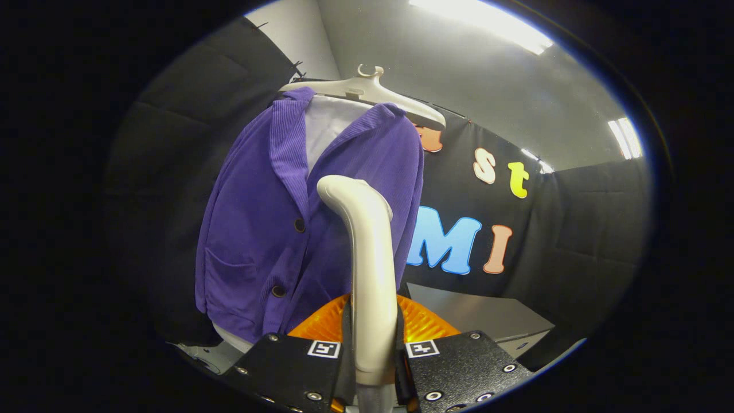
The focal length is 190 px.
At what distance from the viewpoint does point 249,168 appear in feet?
0.83

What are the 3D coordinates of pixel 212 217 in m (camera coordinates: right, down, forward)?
(-0.283, 0.007, 0.242)

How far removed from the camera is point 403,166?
0.28 metres

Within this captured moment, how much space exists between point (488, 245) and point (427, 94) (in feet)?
6.24

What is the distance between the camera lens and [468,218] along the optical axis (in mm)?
821

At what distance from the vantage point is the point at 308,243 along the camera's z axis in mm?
243

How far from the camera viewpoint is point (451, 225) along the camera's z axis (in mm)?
814

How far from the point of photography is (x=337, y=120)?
0.961 feet

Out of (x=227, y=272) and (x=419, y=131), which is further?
(x=419, y=131)

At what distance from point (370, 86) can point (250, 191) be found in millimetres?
338

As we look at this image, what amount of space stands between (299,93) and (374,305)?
15.19 inches

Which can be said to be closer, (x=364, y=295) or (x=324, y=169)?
(x=364, y=295)

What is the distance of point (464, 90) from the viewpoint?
164.5 centimetres

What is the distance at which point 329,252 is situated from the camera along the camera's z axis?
24.7 centimetres

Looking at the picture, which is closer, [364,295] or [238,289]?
[364,295]

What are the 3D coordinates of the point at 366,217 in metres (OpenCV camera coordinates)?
(-0.005, 0.003, 0.137)

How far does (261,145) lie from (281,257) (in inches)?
8.26

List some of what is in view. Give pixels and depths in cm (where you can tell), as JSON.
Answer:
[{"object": "pale hanger", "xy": [367, 89]}, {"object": "purple jacket", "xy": [269, 229], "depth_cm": 24.5}]
